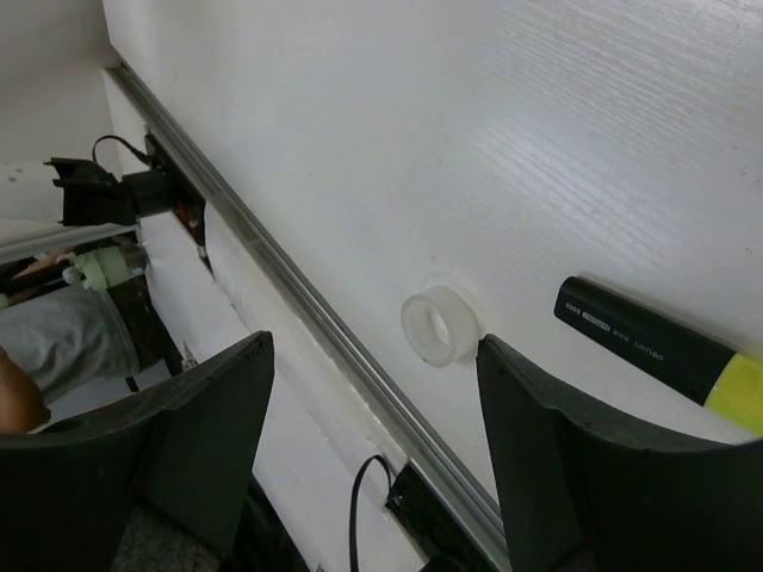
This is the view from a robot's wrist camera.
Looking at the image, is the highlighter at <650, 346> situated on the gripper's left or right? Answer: Right
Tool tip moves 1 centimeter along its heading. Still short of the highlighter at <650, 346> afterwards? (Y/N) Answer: Y
